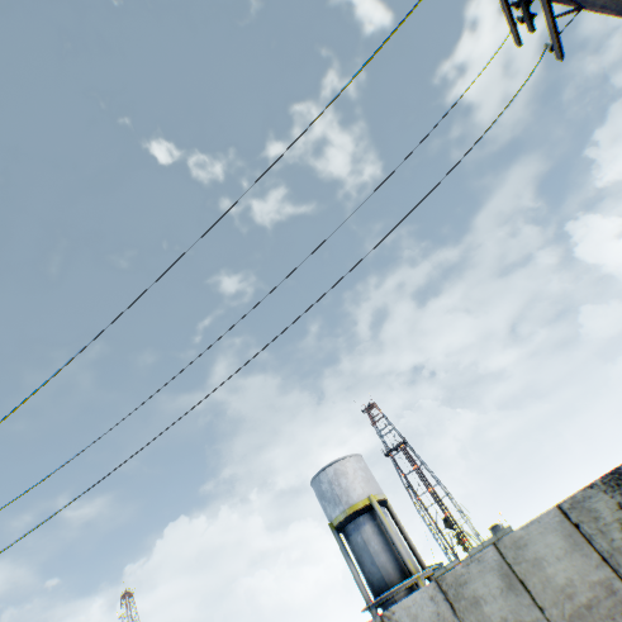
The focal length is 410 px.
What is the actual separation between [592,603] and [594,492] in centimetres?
159

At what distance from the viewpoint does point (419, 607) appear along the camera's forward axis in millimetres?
7248

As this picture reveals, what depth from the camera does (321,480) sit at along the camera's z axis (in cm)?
2695

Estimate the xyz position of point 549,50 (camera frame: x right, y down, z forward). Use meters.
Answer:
(3.74, -4.13, 6.76)

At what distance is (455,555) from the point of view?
6316 centimetres

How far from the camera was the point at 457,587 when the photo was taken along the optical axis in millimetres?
7145

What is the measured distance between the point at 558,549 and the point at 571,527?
41 cm

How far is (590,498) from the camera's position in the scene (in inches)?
272

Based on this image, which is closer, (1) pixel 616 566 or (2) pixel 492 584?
(1) pixel 616 566

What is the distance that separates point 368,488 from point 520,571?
2056 centimetres

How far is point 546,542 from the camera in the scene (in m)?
6.90

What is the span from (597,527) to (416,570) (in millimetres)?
19786

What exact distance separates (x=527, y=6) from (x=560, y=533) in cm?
856

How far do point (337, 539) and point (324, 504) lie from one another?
2.08 meters

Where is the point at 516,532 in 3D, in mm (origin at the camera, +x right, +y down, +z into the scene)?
(3430, 3757, 7123)

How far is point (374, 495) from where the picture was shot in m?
25.9

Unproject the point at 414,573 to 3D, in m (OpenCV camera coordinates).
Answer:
(5.64, 14.56, 22.89)

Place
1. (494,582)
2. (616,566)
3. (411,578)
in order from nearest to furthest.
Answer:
(616,566), (494,582), (411,578)

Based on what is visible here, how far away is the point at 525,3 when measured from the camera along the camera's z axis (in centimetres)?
681

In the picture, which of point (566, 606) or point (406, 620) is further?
point (406, 620)

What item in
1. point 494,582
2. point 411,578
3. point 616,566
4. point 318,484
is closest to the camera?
point 616,566

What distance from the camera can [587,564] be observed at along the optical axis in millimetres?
6584

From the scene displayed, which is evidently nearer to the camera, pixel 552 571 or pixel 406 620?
pixel 552 571
